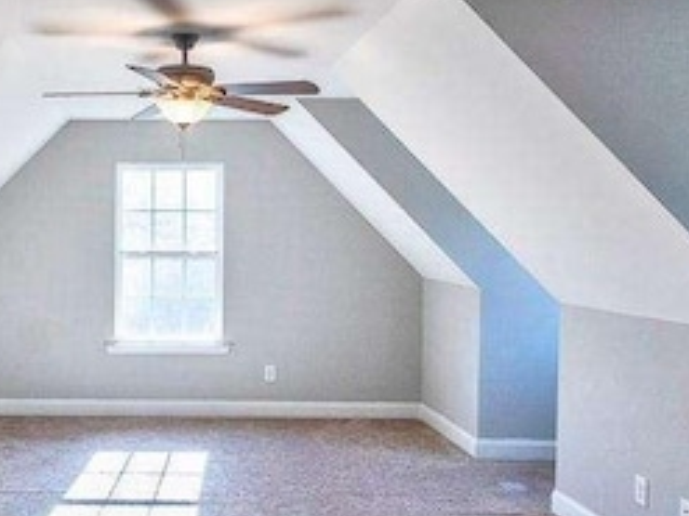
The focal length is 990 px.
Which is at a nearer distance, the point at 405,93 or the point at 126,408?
the point at 405,93

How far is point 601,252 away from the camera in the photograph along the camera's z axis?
4.42 m

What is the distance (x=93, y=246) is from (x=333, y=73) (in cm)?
306

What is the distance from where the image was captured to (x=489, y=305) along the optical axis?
6.74 metres

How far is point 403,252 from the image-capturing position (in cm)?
777

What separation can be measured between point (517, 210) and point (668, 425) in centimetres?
109

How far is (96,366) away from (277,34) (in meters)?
3.99

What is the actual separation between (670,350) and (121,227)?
4.40 metres

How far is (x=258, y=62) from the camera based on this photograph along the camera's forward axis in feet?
16.4

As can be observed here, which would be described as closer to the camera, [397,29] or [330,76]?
[397,29]

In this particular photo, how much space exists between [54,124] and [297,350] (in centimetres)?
253

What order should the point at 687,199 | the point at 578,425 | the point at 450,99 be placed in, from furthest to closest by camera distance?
the point at 578,425
the point at 450,99
the point at 687,199

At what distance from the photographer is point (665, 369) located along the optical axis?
4.44 meters

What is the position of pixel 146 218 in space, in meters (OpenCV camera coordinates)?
(-1.54, -0.30, 7.62)

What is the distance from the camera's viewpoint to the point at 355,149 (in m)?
6.14

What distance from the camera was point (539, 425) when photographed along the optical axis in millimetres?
6810

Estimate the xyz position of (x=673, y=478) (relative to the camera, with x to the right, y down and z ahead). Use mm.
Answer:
(1289, 890, 4400)

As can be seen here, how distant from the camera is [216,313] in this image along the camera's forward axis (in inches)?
304

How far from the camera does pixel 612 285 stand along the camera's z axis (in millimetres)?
4654

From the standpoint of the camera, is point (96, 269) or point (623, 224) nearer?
point (623, 224)

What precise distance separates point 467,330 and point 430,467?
3.38 feet

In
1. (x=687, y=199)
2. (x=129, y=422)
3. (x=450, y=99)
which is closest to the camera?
(x=687, y=199)

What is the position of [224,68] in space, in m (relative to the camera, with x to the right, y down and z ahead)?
(-0.62, -0.98, 5.10)
